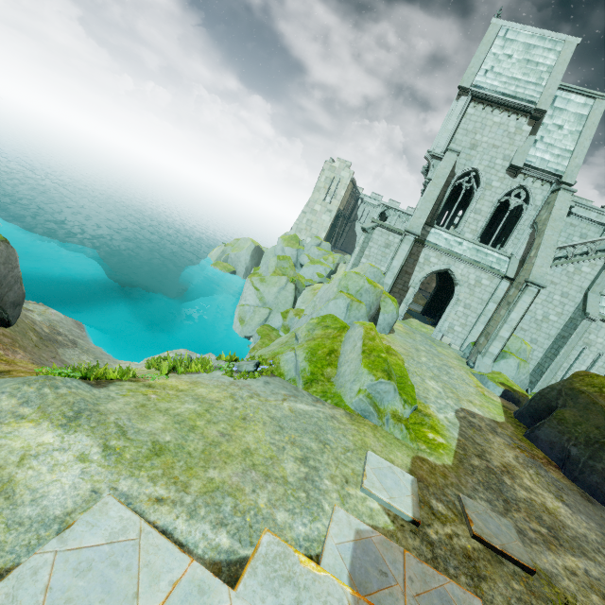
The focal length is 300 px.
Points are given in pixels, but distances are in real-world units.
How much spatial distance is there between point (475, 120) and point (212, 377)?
23429mm

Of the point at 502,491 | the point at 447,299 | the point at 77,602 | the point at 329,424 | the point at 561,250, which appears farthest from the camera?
the point at 447,299

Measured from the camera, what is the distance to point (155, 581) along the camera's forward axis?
277cm

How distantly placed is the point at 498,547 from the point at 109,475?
6.09 metres

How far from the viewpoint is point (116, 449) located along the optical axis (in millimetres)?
4012

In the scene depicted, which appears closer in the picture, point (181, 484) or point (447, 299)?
point (181, 484)

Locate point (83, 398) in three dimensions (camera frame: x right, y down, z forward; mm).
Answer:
(-3326, 1458, 4598)

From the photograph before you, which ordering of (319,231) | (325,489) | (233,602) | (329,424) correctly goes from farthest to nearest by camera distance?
(319,231)
(329,424)
(325,489)
(233,602)

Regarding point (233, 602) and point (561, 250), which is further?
point (561, 250)

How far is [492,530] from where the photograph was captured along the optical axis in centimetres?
535

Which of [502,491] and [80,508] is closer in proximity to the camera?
[80,508]

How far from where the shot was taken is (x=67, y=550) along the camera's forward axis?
8.94 feet

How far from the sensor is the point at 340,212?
49.8 m

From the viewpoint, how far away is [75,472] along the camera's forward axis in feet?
11.6

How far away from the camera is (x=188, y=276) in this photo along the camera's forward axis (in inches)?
1801

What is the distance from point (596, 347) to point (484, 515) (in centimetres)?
2083

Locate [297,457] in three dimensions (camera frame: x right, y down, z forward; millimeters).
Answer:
(-90, 2662, 5211)

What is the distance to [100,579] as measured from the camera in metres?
2.63

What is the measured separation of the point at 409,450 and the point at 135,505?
5.67m

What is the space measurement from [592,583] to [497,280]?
1801cm

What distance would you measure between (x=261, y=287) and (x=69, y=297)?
15.6m

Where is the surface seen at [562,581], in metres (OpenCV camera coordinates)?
(4.45, 4.78, 5.17)

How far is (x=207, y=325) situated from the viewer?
29000 mm
